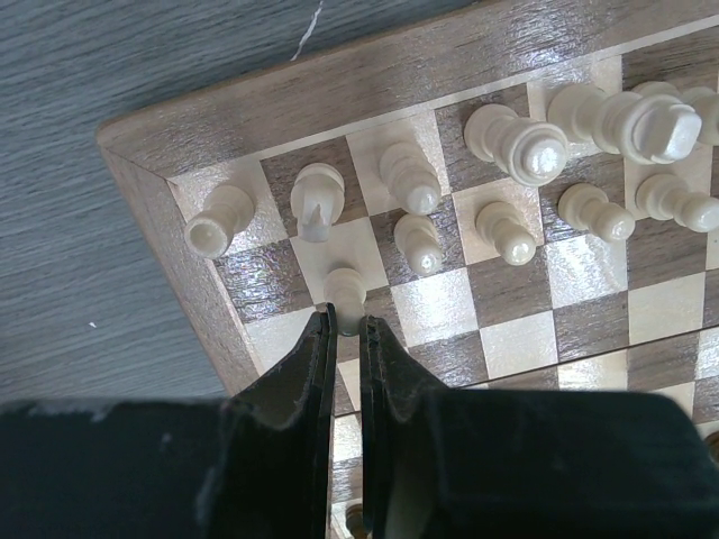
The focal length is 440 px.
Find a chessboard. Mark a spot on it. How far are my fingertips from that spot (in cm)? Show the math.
Where the fingertips would meet: at (350, 326), depth ~ 14.9 cm
Chessboard: at (598, 314), depth ~ 18.0 cm
Ahead = object depth - fingertip depth = 18.0 - 14.9 = 3.1 cm
Right of the fingertips ~ 10.1 cm
Down from the fingertips ~ 0.0 cm
Distance = sqrt(ahead**2 + right**2 + down**2) = sqrt(3.1**2 + 10.1**2 + 0.0**2) = 10.6 cm
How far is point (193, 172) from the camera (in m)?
0.151
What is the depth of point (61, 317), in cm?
20.3
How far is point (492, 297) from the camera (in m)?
0.175
